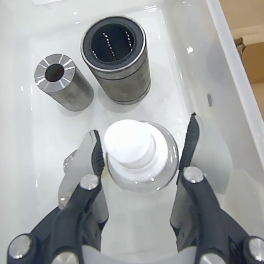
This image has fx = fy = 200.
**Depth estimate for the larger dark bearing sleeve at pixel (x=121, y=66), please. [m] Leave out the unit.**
0.15

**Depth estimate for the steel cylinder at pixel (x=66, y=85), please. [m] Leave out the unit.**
0.17

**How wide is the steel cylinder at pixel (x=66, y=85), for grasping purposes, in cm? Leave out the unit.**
3

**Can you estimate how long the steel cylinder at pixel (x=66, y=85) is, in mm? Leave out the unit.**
59

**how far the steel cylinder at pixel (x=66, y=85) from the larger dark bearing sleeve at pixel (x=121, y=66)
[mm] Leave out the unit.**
56

